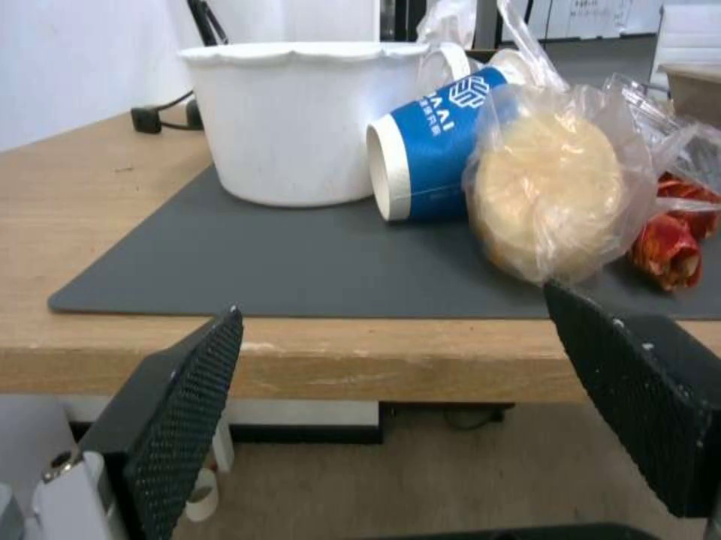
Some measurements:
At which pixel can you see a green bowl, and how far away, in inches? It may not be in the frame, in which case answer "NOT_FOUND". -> NOT_FOUND
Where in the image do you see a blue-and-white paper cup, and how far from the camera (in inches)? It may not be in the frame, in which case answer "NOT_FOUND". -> (435,142), 9.8 in
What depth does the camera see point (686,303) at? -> 7.7 in
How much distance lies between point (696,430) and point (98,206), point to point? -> 15.5 in
